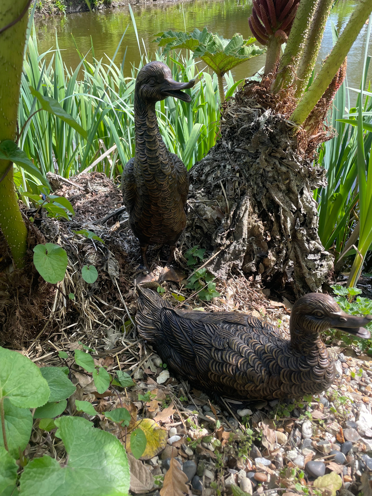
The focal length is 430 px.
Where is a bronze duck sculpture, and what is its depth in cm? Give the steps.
Position in the image: (154, 169)
Edges: (154, 62), (160, 281)
Size in the image = sqrt((160 - 154)^2 + (281 - 62)^2) = 219 px
Actual size ≈ 41.0 cm
Depth = focal length * actual size / size in the image = 430 * 41.0 / 219 = 80.5 cm
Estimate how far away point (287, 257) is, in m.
1.003
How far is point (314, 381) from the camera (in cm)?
70.8
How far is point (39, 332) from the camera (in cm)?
79.9
